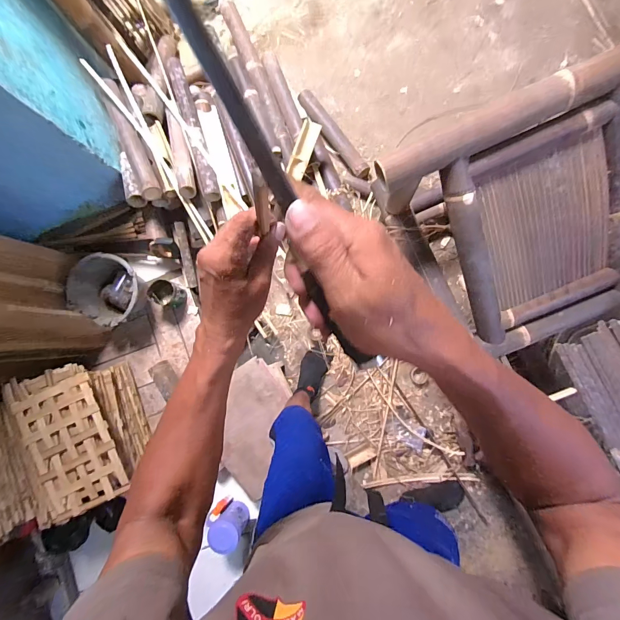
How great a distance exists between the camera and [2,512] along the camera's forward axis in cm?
94.4

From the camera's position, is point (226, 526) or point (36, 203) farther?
point (36, 203)

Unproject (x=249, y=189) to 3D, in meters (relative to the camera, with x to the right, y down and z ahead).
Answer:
(-0.213, -0.426, 1.197)

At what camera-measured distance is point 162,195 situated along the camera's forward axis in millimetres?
1179

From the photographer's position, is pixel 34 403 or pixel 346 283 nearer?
pixel 346 283

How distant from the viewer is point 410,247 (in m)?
0.945

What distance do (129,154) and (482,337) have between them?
125.3 centimetres

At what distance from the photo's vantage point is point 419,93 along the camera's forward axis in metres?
1.347

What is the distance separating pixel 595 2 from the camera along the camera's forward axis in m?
1.239

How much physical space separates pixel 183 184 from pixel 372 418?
1.076 m

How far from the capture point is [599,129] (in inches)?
28.52

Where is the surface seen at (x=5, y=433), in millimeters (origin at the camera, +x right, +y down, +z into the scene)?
(-920, 374, 1021)

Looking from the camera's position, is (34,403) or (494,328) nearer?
(494,328)

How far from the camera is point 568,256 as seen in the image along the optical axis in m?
0.844

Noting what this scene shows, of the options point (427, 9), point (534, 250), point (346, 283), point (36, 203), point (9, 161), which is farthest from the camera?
point (427, 9)

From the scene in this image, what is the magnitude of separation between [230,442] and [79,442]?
452 mm

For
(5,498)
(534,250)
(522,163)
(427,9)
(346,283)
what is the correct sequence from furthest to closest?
(427,9) → (5,498) → (534,250) → (522,163) → (346,283)

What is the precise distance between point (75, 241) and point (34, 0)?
77.3cm

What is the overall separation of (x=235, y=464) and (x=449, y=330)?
1.127 meters

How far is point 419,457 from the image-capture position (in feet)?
4.086

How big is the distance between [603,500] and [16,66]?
1.386m

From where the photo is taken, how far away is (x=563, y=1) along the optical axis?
1268 mm

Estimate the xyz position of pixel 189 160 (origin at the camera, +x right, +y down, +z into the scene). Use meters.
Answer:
(-0.419, -0.523, 1.179)
